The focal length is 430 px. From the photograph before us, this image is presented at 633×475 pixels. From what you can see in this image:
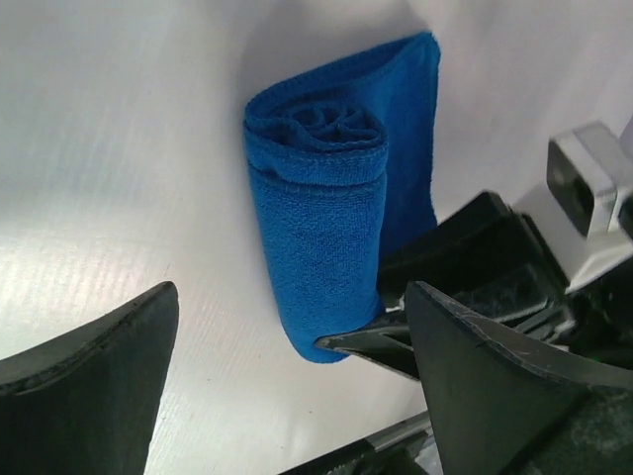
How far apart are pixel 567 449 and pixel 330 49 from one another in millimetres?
187

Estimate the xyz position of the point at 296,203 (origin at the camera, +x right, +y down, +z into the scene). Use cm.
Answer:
(-0.9, -1.5, 18.2)

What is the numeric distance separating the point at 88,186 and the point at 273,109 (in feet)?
0.266

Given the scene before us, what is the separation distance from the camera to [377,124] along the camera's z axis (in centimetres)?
18.5

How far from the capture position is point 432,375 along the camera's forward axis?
4.83 inches

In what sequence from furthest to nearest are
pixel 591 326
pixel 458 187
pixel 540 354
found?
pixel 458 187 → pixel 591 326 → pixel 540 354

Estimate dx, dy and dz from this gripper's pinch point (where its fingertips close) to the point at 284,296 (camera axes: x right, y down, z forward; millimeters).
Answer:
(-8, 13, 75)

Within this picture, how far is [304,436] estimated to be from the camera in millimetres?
379

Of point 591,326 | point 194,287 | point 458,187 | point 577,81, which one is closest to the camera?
point 194,287

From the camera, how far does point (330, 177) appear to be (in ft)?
0.571

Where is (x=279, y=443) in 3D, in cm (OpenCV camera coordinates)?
(-3.2, 17.3, 35.2)

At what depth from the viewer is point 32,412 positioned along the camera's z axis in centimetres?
6.5

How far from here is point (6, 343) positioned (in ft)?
0.504

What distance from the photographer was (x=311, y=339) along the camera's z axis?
0.781ft

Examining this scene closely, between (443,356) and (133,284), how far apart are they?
5.27 inches

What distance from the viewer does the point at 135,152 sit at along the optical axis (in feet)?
0.518

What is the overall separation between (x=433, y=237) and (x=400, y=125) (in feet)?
0.222

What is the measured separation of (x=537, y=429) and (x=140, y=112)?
0.151 metres

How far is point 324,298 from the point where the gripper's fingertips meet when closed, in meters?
0.072

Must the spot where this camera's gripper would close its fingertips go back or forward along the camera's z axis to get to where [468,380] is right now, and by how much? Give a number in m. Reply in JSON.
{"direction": "back", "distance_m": 0.051}

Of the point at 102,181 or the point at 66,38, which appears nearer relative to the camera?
the point at 66,38

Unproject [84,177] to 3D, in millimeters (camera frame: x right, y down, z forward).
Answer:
(-83, -21, 148)

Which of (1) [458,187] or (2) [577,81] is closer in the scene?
(1) [458,187]

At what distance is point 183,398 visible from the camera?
240 mm

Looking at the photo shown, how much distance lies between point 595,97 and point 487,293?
449 millimetres

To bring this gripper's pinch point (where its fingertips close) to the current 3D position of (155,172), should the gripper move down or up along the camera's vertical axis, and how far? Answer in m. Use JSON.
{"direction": "up", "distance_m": 0.044}
